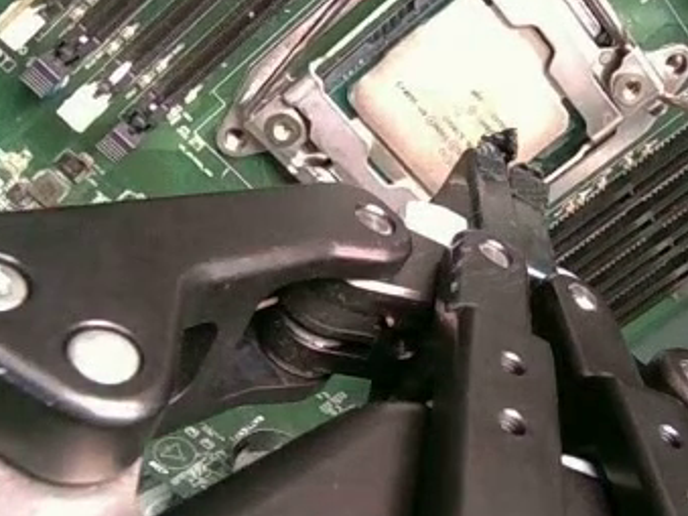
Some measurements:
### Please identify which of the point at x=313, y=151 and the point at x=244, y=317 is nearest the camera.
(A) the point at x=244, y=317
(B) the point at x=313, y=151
A

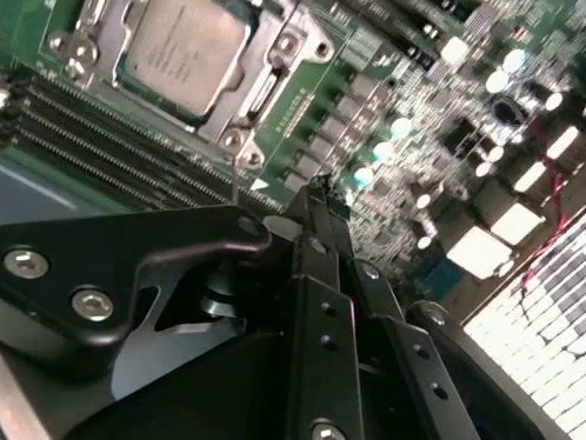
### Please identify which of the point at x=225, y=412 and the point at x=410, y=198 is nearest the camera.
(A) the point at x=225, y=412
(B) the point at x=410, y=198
A

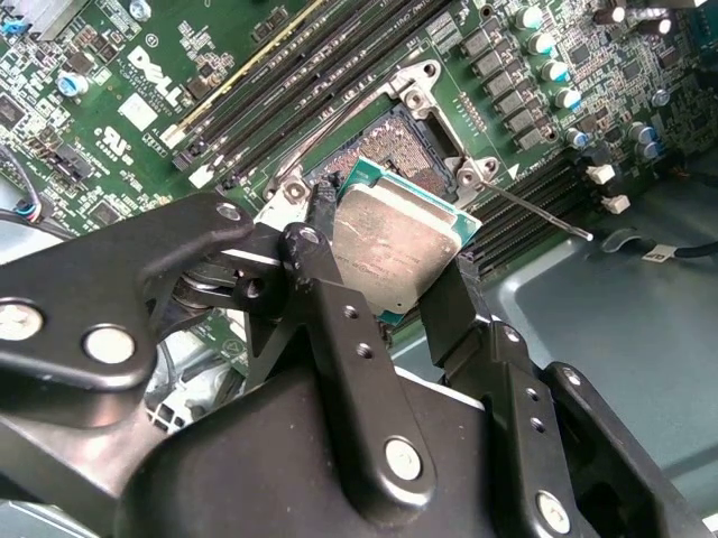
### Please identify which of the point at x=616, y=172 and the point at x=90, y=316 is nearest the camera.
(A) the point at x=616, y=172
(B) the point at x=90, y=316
B

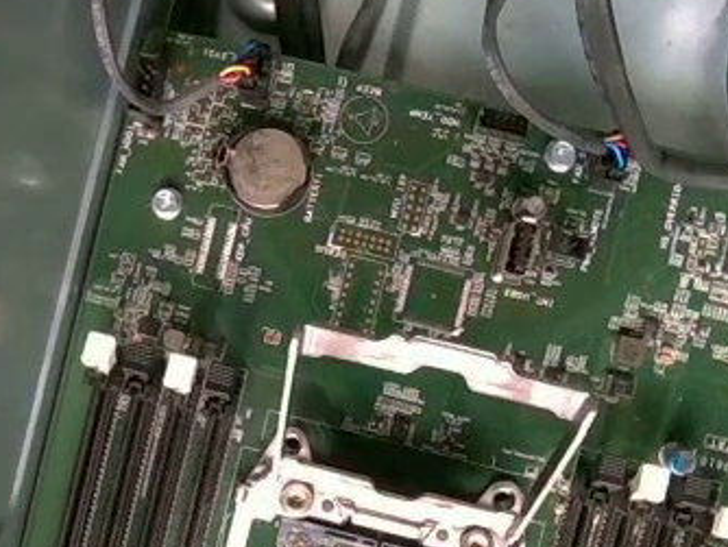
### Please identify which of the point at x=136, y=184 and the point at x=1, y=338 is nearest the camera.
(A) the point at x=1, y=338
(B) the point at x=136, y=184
A

